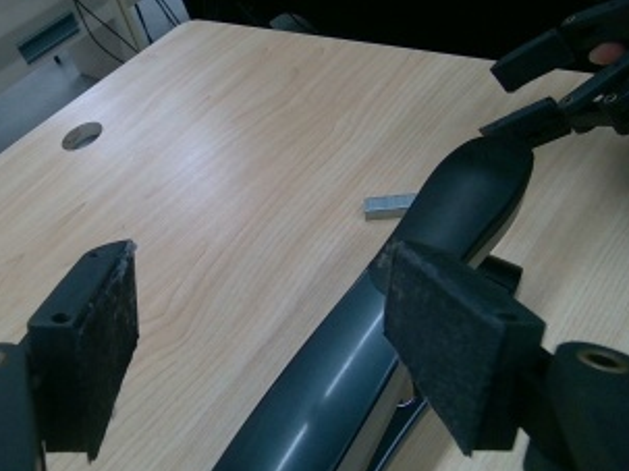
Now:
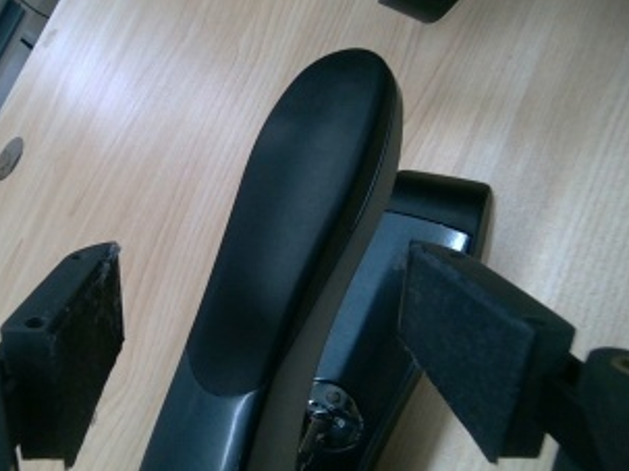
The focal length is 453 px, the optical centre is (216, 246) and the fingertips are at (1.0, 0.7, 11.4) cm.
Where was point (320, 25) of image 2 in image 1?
[405, 134]
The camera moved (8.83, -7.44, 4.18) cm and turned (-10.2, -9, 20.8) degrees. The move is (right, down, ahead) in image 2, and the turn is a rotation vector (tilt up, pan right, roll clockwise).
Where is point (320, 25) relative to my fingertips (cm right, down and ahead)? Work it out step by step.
In image 1: (405, 134)
Lens distortion: small
With the camera's turn undone = (405, 134) rotated by (10.2, 9, -20.8) degrees = (435, -54)
Disparity in x = 435 - 320 = 115 px
Pixels from centre = 435 - 216 = 219 px
Depth = (focal length × move right - pixels from centre × move ahead) / disparity = (453 × 8.83 - 219 × 4.18) / 115 = (3999.99 - 915.42) / 115 = 3084.57 / 115 = 26.8 cm
Right of the camera = (x - centre x) × depth / focal length = (320 - 216) × 26.8 / 453 = 6.2 cm
Down from the camera = (y - centre y) × depth / focal length = (25 - 246) × 26.8 / 453 = -13.1 cm
Offset = (right, down, depth) - fingertips = (6.2, -13.1, 26.8) - (1.0, 0.7, 11.4) = (5.2, -13.8, 15.4) cm
Is that point where the fingertips would close? no
